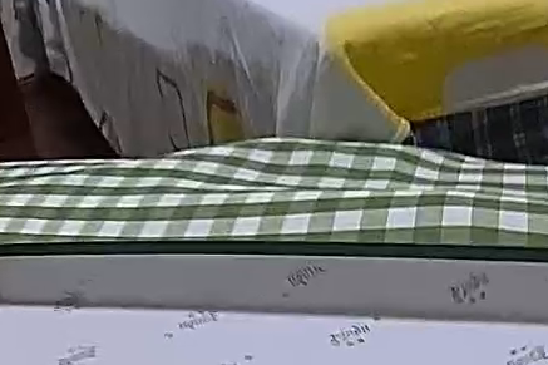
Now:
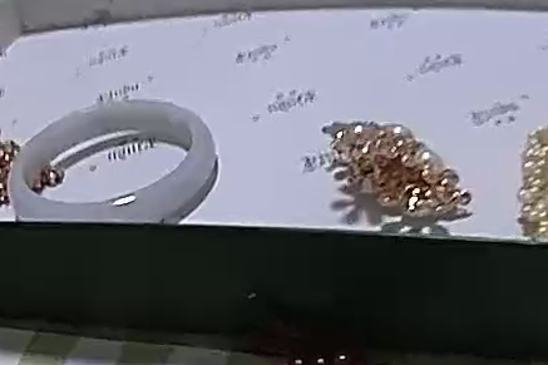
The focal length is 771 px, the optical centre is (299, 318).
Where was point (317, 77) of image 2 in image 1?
out of view
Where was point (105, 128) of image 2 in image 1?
out of view
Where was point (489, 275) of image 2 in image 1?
out of view
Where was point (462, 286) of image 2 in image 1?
out of view
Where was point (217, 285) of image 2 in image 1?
out of view
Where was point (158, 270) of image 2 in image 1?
out of view
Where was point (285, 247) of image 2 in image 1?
out of view
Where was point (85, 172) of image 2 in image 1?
out of view
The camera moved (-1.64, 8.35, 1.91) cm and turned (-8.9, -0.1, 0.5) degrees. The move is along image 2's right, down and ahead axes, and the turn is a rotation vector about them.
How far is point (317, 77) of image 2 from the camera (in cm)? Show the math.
Same point in image 1: out of view, so can't triangulate
Estimated depth ≈ 28.3 cm
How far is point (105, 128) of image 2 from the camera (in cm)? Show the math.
Same point in image 1: out of view, so can't triangulate
Estimated depth ≈ 26.3 cm
